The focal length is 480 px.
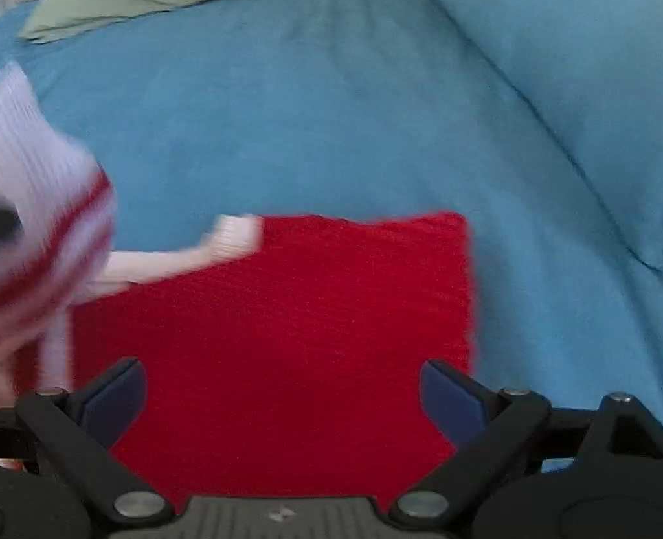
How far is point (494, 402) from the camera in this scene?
0.099 m

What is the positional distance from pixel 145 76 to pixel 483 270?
54.3 centimetres

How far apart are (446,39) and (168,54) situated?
41.6 centimetres

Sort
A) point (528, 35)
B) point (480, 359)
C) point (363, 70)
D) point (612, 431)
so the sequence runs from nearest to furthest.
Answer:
point (612, 431), point (480, 359), point (528, 35), point (363, 70)

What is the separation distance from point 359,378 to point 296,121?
1.043 ft

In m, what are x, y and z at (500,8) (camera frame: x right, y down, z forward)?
(0.193, -0.282, 0.451)

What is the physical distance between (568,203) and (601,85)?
102 mm

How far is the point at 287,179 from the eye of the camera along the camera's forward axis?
42.0 centimetres

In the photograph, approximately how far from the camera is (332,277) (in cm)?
28.9

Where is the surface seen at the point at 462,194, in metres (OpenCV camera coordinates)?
(0.110, -0.062, 0.388)

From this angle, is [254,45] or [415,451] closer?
[415,451]

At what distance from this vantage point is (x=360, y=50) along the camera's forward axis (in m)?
0.599

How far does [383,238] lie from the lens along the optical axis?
0.305m

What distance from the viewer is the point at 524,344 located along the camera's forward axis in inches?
11.41

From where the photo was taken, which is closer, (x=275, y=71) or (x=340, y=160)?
(x=340, y=160)

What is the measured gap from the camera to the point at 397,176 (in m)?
0.411

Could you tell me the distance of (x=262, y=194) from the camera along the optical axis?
1.343ft
